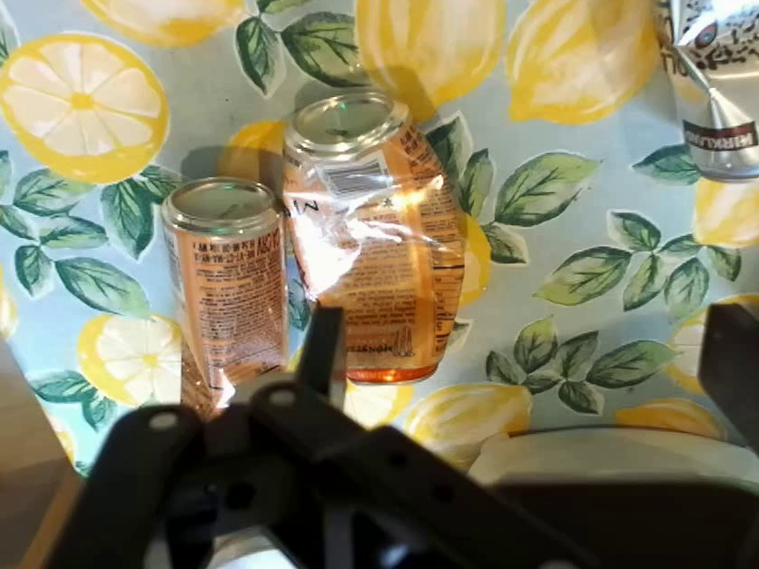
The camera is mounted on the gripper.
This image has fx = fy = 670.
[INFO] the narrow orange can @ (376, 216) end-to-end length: 0.146 m.
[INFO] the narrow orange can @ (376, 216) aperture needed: 0.083 m.
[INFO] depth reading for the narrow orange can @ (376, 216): 0.305 m.
